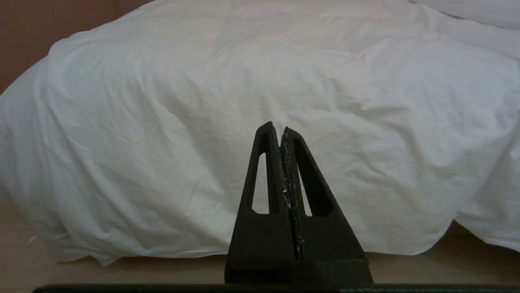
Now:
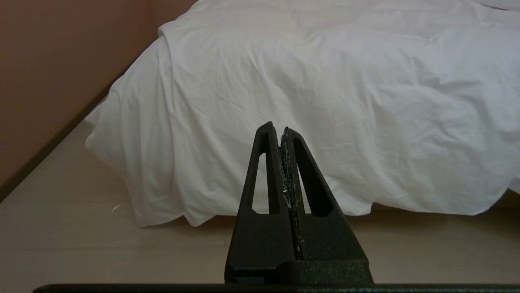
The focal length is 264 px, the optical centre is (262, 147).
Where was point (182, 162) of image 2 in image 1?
[66, 201]
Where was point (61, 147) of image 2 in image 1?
out of view
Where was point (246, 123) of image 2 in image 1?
[134, 158]
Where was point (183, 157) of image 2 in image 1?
[67, 195]
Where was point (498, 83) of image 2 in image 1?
[429, 109]
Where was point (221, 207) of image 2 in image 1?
[121, 250]
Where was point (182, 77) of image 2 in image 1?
[58, 103]
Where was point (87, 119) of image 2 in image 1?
out of view
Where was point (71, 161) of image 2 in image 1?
out of view
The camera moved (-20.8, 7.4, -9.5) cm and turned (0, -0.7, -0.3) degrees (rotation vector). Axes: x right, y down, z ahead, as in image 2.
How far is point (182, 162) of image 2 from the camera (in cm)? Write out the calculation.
Match in image 1: (66, 201)
Lens distortion: small
Corrected for the turn = (66, 201) rotated by (0, 0.7, 0.3) degrees = (71, 200)
Shift in x = 71 - 182 = -111 px
Pixels from centre = 71 - 262 = -191 px
Depth = (focal length × move right - pixels from centre × move ahead) / shift = (264 × (-20.8) - (-191) × (-9.5)) / (-111) = (-5491.2 - 1814.5) / (-111) = -7305.7 / (-111) = 65.8 cm
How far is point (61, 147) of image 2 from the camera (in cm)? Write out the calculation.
Match in image 1: out of view, so can't triangulate
Depth ≈ 127.4 cm
